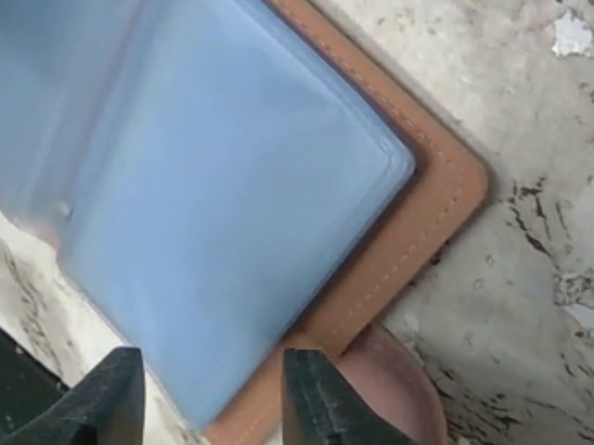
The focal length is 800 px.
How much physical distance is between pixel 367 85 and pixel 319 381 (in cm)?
5.2

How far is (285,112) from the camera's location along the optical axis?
0.476ft

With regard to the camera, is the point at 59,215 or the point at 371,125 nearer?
the point at 371,125

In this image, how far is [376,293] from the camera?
14.9 cm

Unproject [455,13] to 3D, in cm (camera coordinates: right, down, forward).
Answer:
(2.5, -3.3, 12.9)

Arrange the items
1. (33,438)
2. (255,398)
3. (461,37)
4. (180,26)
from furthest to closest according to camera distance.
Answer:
1. (255,398)
2. (180,26)
3. (461,37)
4. (33,438)

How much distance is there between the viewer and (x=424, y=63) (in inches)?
5.31

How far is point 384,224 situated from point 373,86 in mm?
24

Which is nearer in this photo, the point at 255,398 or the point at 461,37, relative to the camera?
the point at 461,37

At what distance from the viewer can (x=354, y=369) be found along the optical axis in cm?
15.9

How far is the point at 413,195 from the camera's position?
13.9cm

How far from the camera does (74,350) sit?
0.753 ft

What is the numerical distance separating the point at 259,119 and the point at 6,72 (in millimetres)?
78

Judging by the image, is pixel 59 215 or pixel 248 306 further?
pixel 59 215

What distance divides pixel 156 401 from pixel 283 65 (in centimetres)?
11.0

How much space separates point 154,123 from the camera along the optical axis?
167 mm

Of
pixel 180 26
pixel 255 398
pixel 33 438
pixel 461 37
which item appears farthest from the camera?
pixel 255 398

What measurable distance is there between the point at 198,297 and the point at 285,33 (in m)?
0.06

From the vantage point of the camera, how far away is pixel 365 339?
0.16 m

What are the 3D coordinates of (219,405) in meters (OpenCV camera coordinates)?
(-0.018, 0.043, 0.182)

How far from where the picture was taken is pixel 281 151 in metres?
0.15

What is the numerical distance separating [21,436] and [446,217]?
77mm

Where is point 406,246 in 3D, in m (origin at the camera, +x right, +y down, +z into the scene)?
(0.019, 0.004, 0.143)
